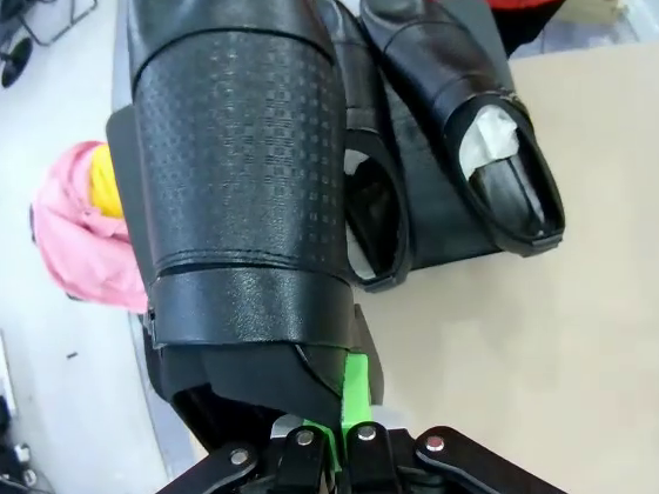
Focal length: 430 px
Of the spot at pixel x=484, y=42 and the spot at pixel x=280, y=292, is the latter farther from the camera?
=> no
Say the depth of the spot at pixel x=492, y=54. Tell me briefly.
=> 347 millimeters, roughly.
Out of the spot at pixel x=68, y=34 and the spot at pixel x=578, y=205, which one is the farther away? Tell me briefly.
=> The spot at pixel x=68, y=34, I'd say.
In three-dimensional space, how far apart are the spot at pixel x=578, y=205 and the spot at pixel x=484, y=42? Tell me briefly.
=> Around 205 millimeters.
